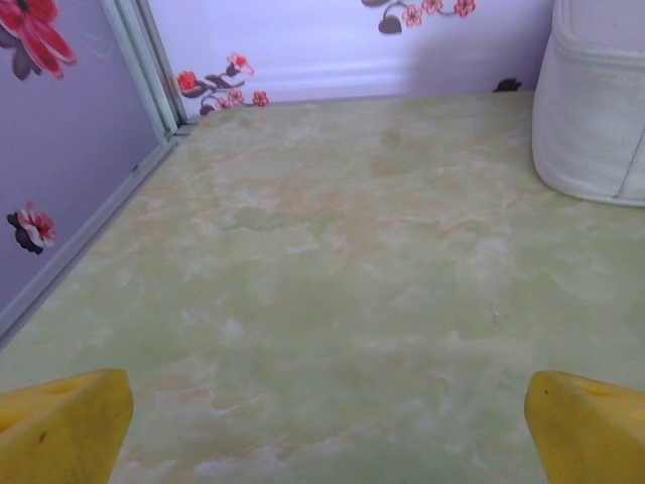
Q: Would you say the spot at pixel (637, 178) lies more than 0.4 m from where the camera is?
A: No.
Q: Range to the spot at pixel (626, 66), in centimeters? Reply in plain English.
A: In camera coordinates, the spot at pixel (626, 66) has a depth of 21.0 cm.
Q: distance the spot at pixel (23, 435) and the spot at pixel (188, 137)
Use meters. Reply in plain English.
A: The spot at pixel (23, 435) and the spot at pixel (188, 137) are 0.394 m apart.
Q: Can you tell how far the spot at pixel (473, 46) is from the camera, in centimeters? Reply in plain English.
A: The z-distance from the camera to the spot at pixel (473, 46) is 41.5 cm.
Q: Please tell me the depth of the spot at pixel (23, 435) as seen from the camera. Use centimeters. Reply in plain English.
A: The range from the camera to the spot at pixel (23, 435) is 6.4 cm.
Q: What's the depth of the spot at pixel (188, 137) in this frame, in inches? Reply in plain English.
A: From the lens, the spot at pixel (188, 137) is about 16.5 in away.
